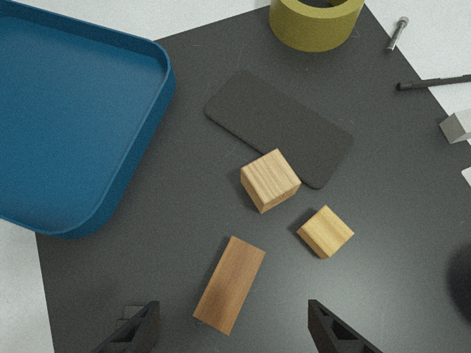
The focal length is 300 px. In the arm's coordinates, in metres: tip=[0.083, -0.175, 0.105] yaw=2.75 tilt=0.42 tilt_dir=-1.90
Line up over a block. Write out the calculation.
Block: at (229, 285)
Going straight down, the gripper lands at: (236, 302)
Offset right in the picture ~ -0.005 m
Offset up in the picture ~ 0.013 m
Picture right, in the arm's axes = (cos(yaw), sin(yaw)) = (cos(2.75), sin(2.75)) = (-0.924, 0.382)
Picture up, in the arm's axes = (-sin(yaw), cos(yaw)) = (-0.382, -0.924)
Move = offset right * picture right + offset up * picture up = -0.005 * (-0.924, 0.382) + 0.013 * (-0.382, -0.924) = (0.000, -0.014) m
Goal = tip + move = (0.083, -0.175) + (0.000, -0.014) = (0.083, -0.189) m
Distance to move = sqrt(0.000**2 + (-0.014)**2) = 0.014 m
Lined up before the move (within 0.02 m)? 0.014 < 0.02, so yes
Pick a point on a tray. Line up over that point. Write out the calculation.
Tray: at (73, 117)
Going straight down, the gripper lands at: (236, 302)
Offset right in the picture ~ -0.177 m
Offset up in the picture ~ 0.188 m
Picture right, in the arm's axes = (cos(yaw), sin(yaw)) = (cos(2.75), sin(2.75)) = (-0.924, 0.382)
Picture up, in the arm's axes = (-sin(yaw), cos(yaw)) = (-0.382, -0.924)
Move = offset right * picture right + offset up * picture up = -0.177 * (-0.924, 0.382) + 0.188 * (-0.382, -0.924) = (0.092, -0.241) m
Goal = tip + move = (0.083, -0.175) + (0.092, -0.241) = (0.175, -0.416) m
Distance to move = sqrt(0.092**2 + (-0.241)**2) = 0.258 m
Lined up before the move (within 0.02 m)? 0.258 >= 0.02, so no
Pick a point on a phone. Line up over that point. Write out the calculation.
Phone: at (280, 127)
Going straight down, the gripper lands at: (236, 302)
Offset right in the picture ~ 0.048 m
Offset up in the picture ~ 0.170 m
Picture right, in the arm's axes = (cos(yaw), sin(yaw)) = (cos(2.75), sin(2.75)) = (-0.924, 0.382)
Picture up, in the arm's axes = (-sin(yaw), cos(yaw)) = (-0.382, -0.924)
Move = offset right * picture right + offset up * picture up = 0.048 * (-0.924, 0.382) + 0.170 * (-0.382, -0.924) = (-0.109, -0.139) m
Goal = tip + move = (0.083, -0.175) + (-0.109, -0.139) = (-0.026, -0.314) m
Distance to move = sqrt((-0.109)**2 + (-0.139)**2) = 0.177 m
Lined up before the move (within 0.02 m)? 0.177 >= 0.02, so no
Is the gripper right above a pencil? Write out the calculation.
Pencil: at (433, 82)
Going straight down, the gripper lands at: (236, 302)
Offset right in the picture ~ 0.221 m
Offset up in the picture ~ 0.223 m
Picture right, in the arm's axes = (cos(yaw), sin(yaw)) = (cos(2.75), sin(2.75)) = (-0.924, 0.382)
Picture up, in the arm's axes = (-sin(yaw), cos(yaw)) = (-0.382, -0.924)
Move = offset right * picture right + offset up * picture up = 0.221 * (-0.924, 0.382) + 0.223 * (-0.382, -0.924) = (-0.289, -0.122) m
Goal = tip + move = (0.083, -0.175) + (-0.289, -0.122) = (-0.206, -0.297) m
Distance to move = sqrt((-0.289)**2 + (-0.122)**2) = 0.314 m
Lined up (within 0.02 m)? 0.314 >= 0.02, so no
